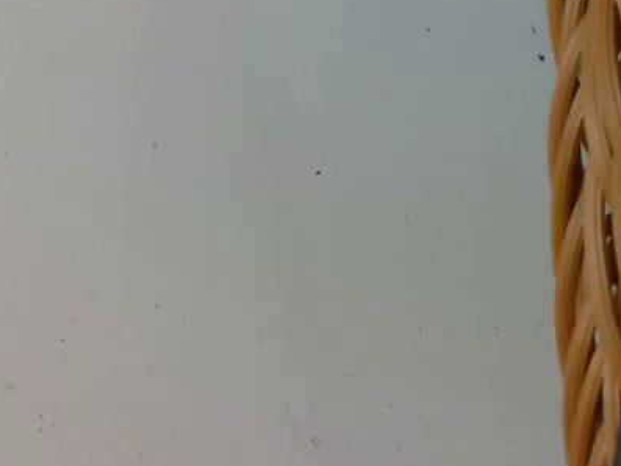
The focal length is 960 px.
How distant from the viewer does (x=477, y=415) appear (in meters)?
0.309

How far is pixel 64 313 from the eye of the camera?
0.277 metres

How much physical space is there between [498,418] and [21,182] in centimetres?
16.4

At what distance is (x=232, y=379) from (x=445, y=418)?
70 mm

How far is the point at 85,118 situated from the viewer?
289mm

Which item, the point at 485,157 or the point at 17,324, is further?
the point at 485,157

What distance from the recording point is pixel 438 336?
309 mm

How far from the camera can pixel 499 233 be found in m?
0.324

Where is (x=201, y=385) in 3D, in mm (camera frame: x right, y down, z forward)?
(-32, 44, 284)

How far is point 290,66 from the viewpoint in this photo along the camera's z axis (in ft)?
1.023

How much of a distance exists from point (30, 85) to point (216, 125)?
0.181 feet

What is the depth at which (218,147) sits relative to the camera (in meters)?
0.299

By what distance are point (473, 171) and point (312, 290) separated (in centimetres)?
7.2

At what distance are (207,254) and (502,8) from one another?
143 millimetres

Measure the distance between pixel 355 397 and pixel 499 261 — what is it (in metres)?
0.069

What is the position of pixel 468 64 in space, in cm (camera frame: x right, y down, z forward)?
(5.6, -5.9, 33.3)

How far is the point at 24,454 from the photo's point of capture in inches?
10.52

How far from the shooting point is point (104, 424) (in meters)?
0.275

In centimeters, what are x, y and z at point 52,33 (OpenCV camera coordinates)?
(-7.7, -6.0, 29.1)
